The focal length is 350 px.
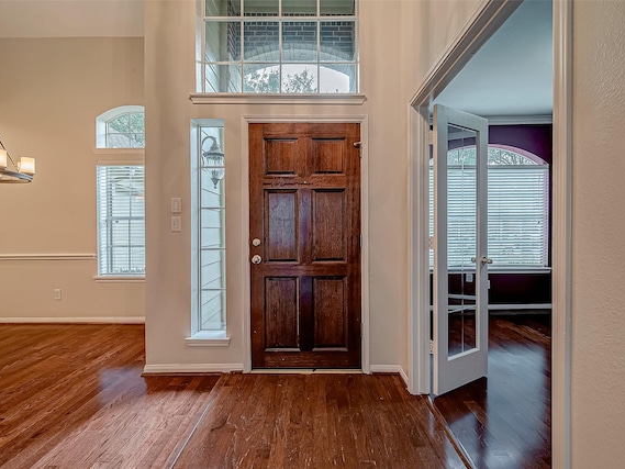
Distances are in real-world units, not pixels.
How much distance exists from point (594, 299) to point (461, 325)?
187 centimetres

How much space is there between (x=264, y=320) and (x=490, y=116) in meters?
3.94

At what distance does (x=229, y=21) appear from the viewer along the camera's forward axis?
300 cm

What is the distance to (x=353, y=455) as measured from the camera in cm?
182

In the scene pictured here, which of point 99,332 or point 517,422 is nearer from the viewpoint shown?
point 517,422

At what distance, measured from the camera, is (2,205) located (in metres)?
4.46

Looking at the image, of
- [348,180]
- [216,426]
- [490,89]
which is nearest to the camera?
[216,426]

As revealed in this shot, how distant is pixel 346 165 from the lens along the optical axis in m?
2.82

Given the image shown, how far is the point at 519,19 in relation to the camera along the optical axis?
247 centimetres

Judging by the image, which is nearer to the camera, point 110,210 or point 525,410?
point 525,410

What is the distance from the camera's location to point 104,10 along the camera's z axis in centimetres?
426

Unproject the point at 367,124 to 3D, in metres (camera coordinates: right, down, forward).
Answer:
(0.44, -0.87, 2.80)

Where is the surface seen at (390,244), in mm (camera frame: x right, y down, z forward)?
(621, 79, 2808)

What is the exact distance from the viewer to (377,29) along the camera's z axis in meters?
2.81

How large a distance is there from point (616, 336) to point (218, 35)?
3.53 meters

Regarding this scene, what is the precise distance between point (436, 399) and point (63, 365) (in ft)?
10.1

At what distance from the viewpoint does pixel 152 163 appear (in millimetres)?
2807

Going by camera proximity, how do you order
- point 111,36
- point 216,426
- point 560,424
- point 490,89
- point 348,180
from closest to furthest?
point 560,424 < point 216,426 < point 348,180 < point 490,89 < point 111,36

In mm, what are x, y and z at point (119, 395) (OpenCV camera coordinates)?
(-1363, 1139, 2501)

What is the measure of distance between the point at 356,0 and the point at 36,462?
368 cm

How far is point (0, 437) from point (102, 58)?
4260 millimetres

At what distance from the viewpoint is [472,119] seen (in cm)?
265
